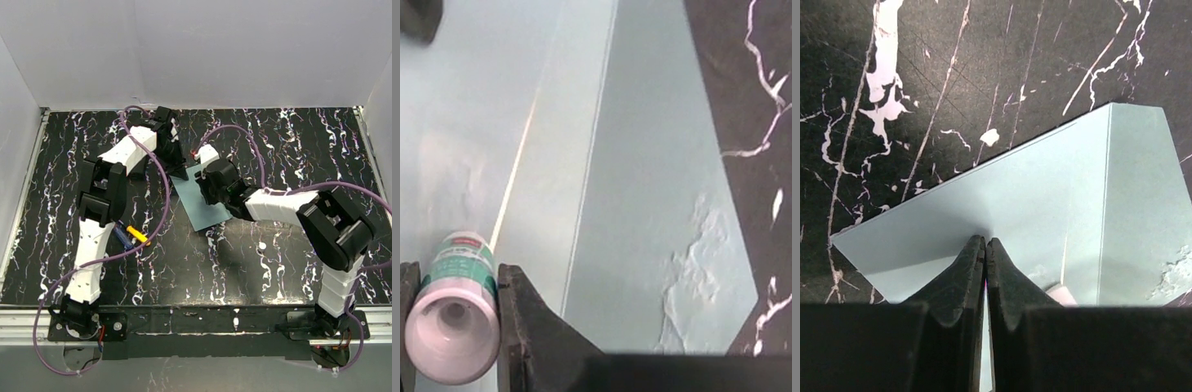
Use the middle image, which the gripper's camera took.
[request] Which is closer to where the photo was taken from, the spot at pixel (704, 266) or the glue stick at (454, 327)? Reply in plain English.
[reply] Between the glue stick at (454, 327) and the spot at pixel (704, 266), the nearer to the camera turns out to be the glue stick at (454, 327).
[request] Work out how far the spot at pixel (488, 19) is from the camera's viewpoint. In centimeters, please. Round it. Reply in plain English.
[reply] In camera coordinates, the spot at pixel (488, 19) has a depth of 19 centimeters.
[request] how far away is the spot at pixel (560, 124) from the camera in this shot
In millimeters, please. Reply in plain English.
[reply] The camera sees the spot at pixel (560, 124) at a depth of 193 millimeters.
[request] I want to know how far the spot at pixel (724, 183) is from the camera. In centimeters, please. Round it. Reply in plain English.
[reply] The range from the camera to the spot at pixel (724, 183) is 21 centimeters.
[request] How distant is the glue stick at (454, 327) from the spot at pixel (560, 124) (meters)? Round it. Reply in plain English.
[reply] A string stretched from the spot at pixel (560, 124) to the glue stick at (454, 327) would measure 0.09 meters.
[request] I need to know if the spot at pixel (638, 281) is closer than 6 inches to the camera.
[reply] No.
